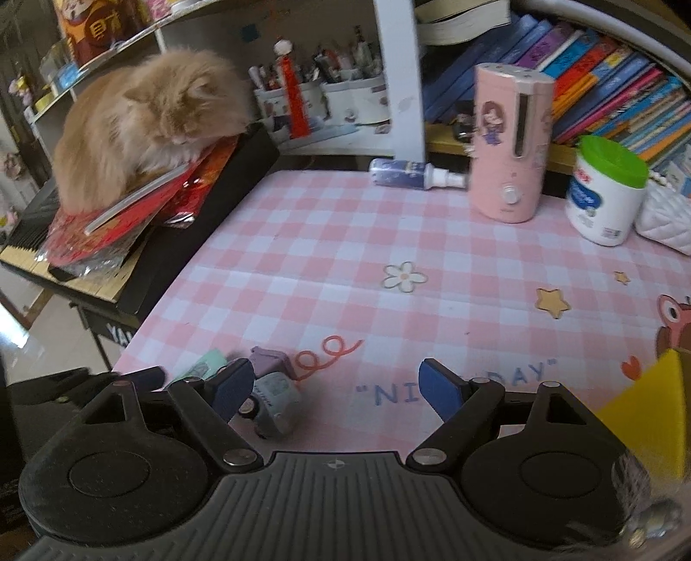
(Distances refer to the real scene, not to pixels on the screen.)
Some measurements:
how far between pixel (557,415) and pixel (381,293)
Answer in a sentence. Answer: Taking depth into account, pixel (557,415) and pixel (381,293) are 0.213 m apart.
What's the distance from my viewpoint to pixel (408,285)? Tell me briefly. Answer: Pixel (408,285) has a depth from the camera of 0.282 m.
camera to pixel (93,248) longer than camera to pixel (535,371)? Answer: yes
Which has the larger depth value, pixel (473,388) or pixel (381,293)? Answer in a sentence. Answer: Comparing pixel (381,293) and pixel (473,388), the more distant object is pixel (381,293).
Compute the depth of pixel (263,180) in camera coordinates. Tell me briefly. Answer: The scene depth at pixel (263,180) is 0.462 m.
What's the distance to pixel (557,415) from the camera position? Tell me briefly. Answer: Pixel (557,415) is at a depth of 0.071 m.
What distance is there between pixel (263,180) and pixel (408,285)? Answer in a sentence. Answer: Measured point to point, pixel (263,180) and pixel (408,285) are 0.296 m apart.
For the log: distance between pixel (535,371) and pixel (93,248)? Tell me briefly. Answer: Going straight from pixel (535,371) to pixel (93,248) covers 0.478 m.
